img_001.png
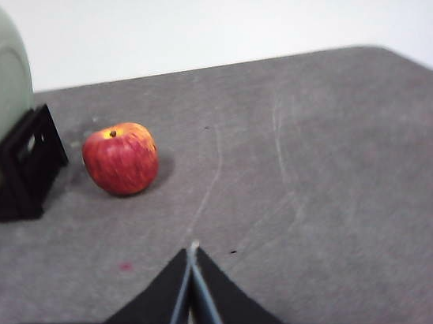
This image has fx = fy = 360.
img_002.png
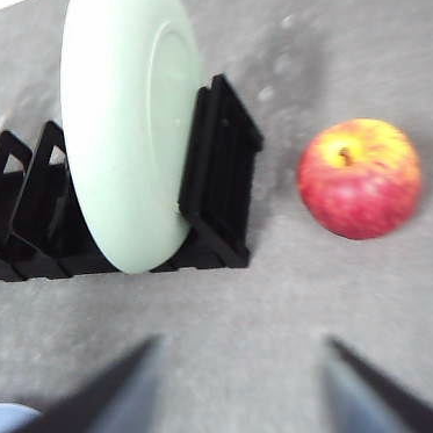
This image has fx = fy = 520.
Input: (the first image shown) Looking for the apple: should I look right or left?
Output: Left.
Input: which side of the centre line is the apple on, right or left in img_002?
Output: Right.
